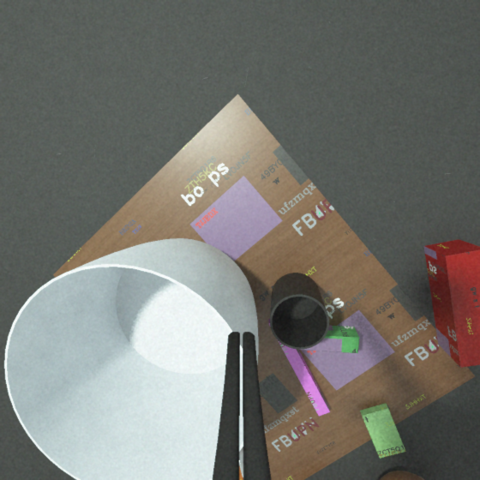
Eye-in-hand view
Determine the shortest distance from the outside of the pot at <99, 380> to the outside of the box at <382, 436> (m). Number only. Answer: 0.140
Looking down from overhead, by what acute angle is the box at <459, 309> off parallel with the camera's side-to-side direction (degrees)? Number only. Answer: 77
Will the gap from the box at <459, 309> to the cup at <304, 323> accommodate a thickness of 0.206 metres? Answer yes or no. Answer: no
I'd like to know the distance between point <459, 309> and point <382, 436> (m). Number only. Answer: 0.168
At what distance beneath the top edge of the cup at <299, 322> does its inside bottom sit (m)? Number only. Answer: 0.057
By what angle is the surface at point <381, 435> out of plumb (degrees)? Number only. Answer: 90
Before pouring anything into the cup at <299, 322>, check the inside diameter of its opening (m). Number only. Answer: 0.046
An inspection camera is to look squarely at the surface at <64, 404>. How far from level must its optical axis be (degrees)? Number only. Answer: 1
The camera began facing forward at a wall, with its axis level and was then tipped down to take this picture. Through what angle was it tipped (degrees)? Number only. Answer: 77
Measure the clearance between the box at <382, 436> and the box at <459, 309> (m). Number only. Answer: 0.084
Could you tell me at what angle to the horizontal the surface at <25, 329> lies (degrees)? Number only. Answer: 90
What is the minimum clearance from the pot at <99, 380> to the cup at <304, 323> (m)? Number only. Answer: 0.011
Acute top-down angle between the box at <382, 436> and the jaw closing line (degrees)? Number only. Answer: 65
